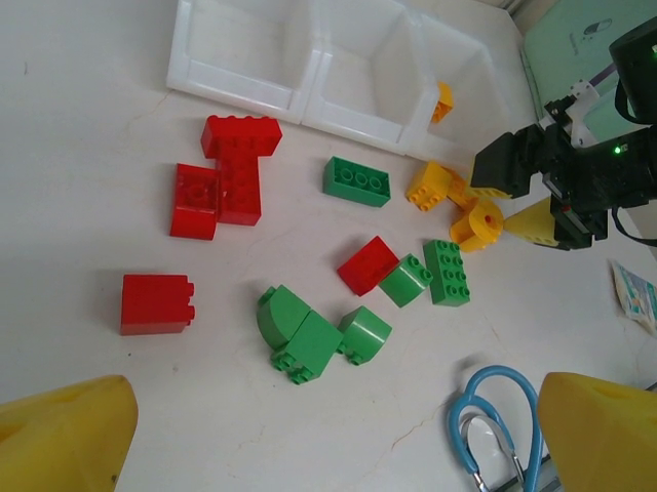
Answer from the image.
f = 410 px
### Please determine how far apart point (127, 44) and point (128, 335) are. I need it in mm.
263 mm

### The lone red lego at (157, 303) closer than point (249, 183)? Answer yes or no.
Yes

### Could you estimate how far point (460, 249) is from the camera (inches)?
17.4 in

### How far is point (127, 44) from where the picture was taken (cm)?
35.9 cm

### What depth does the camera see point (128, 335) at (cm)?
26.3 cm

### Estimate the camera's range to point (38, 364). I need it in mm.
236 mm

